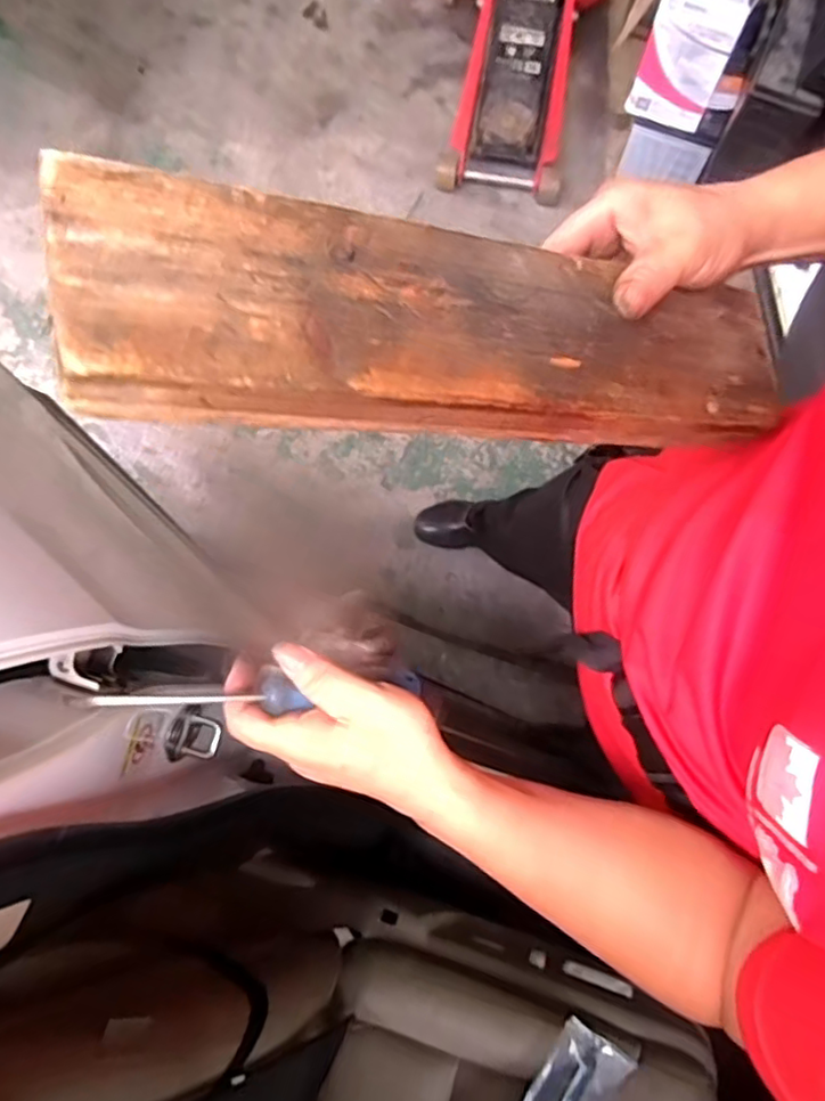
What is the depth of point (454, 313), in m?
0.330
